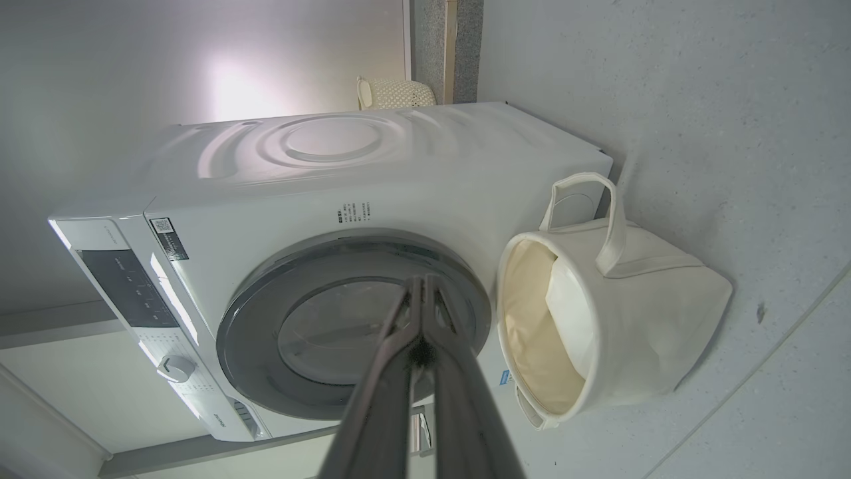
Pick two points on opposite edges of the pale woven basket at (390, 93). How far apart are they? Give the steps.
Physical span ≈ 24.9 cm
Opposite edges: (357, 93), (433, 93)
Span in the image = 433 − 357 = 76 px
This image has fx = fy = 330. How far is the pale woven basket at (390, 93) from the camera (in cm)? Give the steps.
Depth = focal length × physical span ÷ span in the image = 330 × 24.9 ÷ 76 = 108.1 cm
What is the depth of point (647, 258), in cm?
42.5
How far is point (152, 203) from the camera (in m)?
0.41
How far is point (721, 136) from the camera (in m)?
0.40
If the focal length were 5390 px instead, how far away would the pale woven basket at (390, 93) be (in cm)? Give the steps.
Depth = focal length × physical span ÷ span in the image = 5390 × 24.9 ÷ 76 = 1765.9 cm
